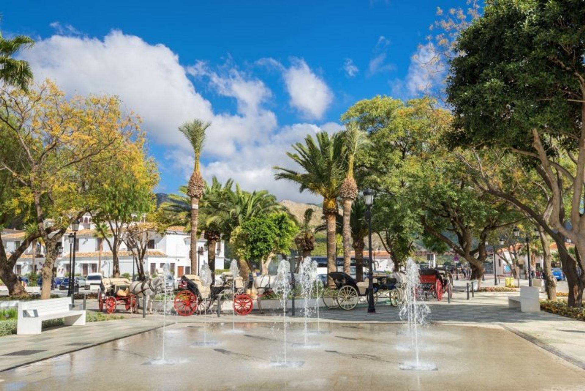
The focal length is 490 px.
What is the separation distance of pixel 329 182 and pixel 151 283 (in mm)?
13120

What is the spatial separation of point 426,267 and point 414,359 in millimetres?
58063

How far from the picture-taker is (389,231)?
34.8 metres

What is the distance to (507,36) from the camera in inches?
604

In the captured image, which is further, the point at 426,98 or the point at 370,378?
the point at 426,98

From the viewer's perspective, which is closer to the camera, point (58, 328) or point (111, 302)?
point (58, 328)

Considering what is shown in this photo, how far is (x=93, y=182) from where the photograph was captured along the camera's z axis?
23922 millimetres

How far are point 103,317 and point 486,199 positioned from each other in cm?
2215

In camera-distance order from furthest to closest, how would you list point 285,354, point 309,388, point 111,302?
1. point 111,302
2. point 285,354
3. point 309,388

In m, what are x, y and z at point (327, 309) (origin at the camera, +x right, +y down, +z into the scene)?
(1.49, 4.91, 20.97)

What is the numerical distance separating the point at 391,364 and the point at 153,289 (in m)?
12.7

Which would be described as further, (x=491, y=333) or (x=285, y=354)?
(x=491, y=333)

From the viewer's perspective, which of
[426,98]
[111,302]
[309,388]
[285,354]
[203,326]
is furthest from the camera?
[426,98]

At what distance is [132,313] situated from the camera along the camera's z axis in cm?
1991

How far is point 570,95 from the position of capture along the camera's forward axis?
634 inches

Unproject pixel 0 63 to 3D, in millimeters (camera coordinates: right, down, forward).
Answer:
(-11222, -5081, 18750)

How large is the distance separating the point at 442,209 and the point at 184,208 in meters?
22.4

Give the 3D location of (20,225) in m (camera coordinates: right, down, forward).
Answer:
(-23.96, 2.67, 43.00)

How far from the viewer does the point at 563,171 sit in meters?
17.2

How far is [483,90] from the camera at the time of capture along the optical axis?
1535cm

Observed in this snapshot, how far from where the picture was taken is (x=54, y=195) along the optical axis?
23609 millimetres

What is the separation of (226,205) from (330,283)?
52.7ft

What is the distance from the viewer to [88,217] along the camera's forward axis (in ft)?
238
